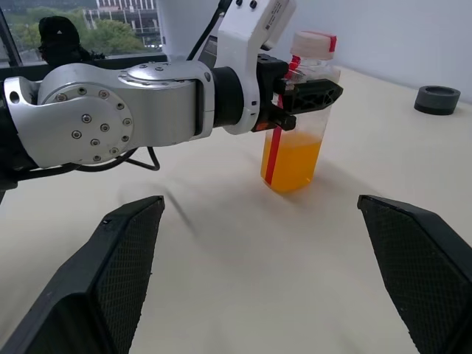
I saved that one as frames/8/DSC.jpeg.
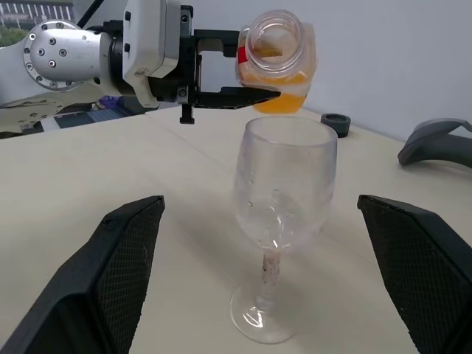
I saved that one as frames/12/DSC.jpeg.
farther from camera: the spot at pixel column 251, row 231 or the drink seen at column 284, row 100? The drink seen at column 284, row 100.
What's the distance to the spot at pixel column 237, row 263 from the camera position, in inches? It's roughly 12.1 inches from the lens.
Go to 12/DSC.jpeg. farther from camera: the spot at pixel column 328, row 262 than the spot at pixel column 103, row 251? yes
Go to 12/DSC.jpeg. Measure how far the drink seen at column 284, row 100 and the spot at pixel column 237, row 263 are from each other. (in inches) ~6.8 inches
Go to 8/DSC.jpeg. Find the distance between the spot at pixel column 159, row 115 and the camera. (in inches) Looks like 7.9 inches.
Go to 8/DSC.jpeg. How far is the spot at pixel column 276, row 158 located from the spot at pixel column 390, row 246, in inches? Around 8.9 inches.
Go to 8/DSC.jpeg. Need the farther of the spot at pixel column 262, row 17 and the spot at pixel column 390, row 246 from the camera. The spot at pixel column 262, row 17 is farther.
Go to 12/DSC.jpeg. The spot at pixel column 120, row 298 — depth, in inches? About 2.6 inches.
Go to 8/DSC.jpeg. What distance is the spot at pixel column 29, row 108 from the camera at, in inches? I'd estimate 6.7 inches.
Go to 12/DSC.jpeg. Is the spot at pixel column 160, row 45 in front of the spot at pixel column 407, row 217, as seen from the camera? no
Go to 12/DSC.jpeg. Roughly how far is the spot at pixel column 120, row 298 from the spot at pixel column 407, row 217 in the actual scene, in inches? Straight line: 2.9 inches.
